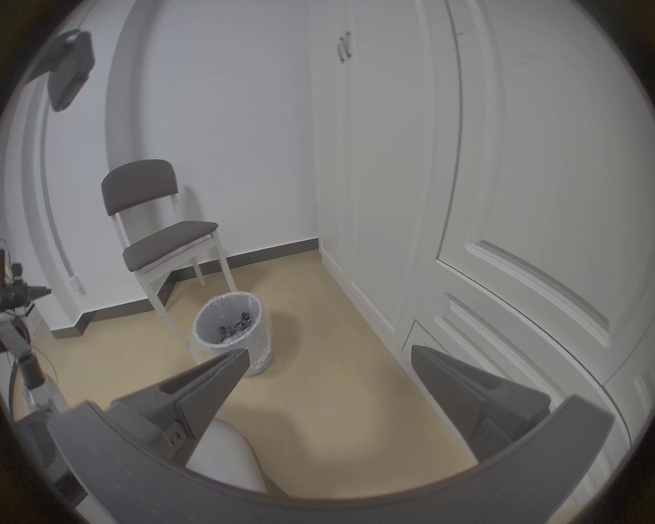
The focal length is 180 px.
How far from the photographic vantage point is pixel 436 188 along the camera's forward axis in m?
0.29

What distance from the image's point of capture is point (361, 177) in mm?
523

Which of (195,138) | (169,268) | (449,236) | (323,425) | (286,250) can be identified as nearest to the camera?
(449,236)

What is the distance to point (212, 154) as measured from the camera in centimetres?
81.0

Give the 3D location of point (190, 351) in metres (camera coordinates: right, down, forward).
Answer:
(-0.602, 0.389, 0.603)

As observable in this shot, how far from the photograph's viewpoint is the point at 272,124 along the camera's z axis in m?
0.85

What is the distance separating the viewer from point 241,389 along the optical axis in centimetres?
49.6

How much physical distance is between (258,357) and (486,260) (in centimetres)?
57.5

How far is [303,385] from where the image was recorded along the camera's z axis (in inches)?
20.55

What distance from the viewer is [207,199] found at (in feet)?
3.01

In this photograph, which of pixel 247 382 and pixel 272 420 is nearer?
pixel 272 420

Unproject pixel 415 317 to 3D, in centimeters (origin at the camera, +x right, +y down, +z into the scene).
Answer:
(23.2, 14.3, 42.6)

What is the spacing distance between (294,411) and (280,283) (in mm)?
691

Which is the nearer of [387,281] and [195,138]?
[387,281]

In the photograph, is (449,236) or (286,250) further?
(286,250)

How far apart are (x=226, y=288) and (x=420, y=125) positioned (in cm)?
116.6

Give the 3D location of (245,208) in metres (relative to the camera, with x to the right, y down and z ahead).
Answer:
(-0.523, -0.344, 1.041)

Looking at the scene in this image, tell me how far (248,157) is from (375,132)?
2.718 ft

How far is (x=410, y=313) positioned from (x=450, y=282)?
0.18 metres

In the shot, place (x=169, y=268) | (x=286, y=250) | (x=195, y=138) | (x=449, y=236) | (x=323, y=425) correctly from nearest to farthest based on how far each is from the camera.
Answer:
1. (x=449, y=236)
2. (x=323, y=425)
3. (x=169, y=268)
4. (x=195, y=138)
5. (x=286, y=250)

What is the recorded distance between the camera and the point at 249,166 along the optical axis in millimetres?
929

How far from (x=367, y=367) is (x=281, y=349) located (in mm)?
337

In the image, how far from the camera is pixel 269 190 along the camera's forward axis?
104.5 cm
